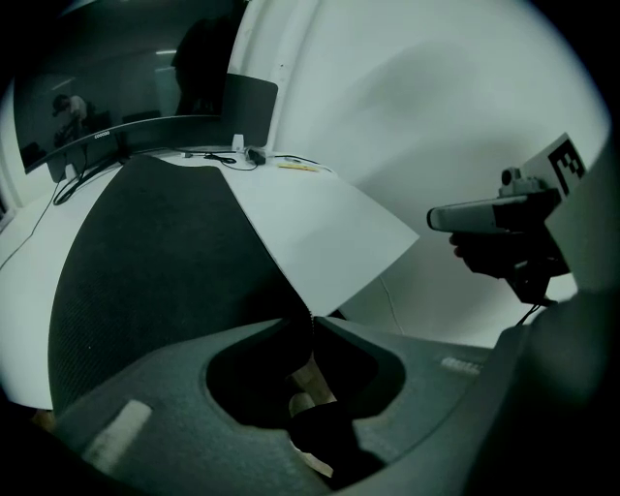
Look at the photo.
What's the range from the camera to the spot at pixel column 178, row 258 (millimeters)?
119
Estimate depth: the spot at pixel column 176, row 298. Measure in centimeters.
9.4
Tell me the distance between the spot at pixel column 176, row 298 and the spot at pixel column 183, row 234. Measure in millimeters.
77
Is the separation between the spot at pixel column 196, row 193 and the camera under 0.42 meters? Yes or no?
Yes
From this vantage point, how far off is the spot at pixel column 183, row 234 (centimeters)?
13.6
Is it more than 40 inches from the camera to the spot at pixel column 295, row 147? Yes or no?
No
